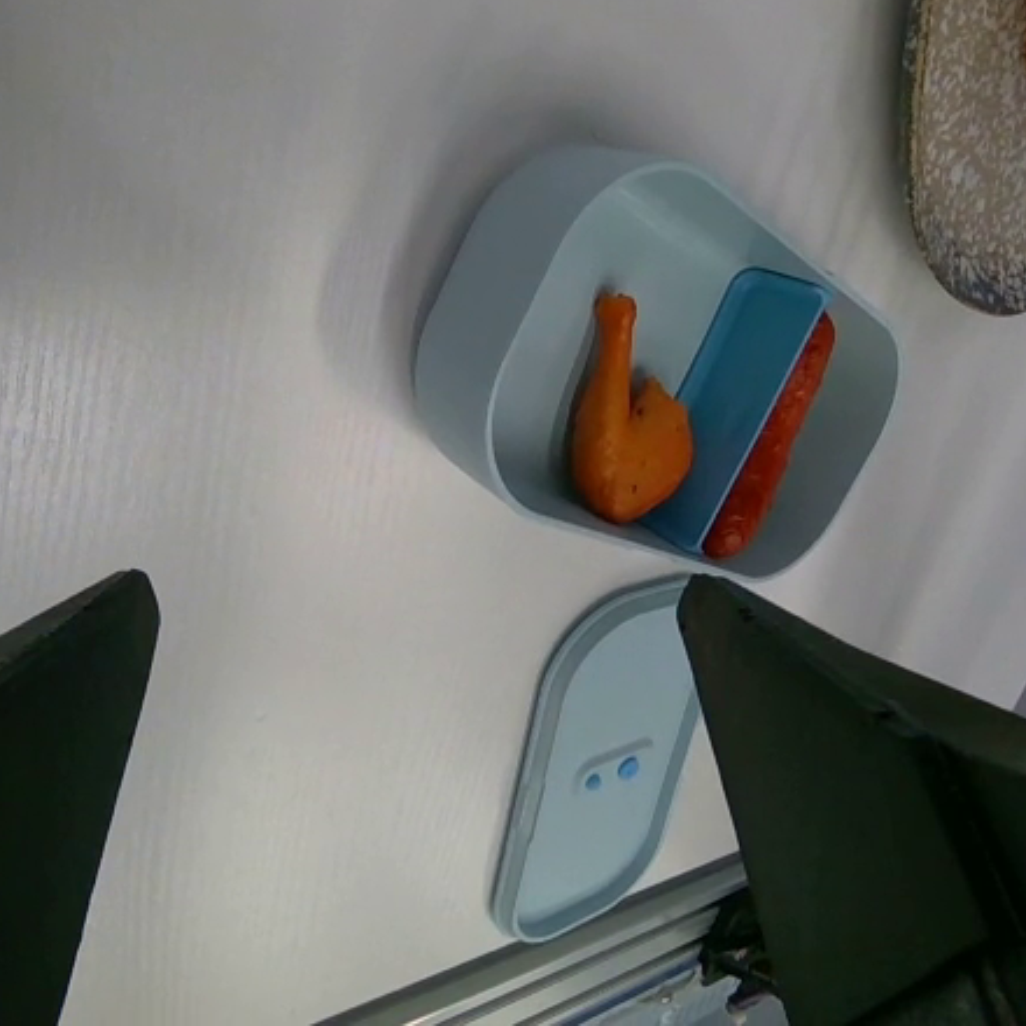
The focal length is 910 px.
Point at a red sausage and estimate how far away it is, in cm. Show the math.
Position in the image: (754, 488)
Opposite edges: (718, 559), (833, 337)
Apparent size = √((833 − 718)² + (559 − 337)²) = 250 px
True size ≈ 8.7 cm
Distance from the camera = focal length × true size / apparent size = 910 × 8.7 / 250 = 31.7 cm
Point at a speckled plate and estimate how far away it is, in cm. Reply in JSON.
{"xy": [1024, 197], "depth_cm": 38.8}
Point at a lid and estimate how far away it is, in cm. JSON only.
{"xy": [614, 717], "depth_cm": 38.5}
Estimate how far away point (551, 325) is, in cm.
27.5
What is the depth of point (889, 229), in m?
0.356
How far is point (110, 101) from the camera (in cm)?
18.7
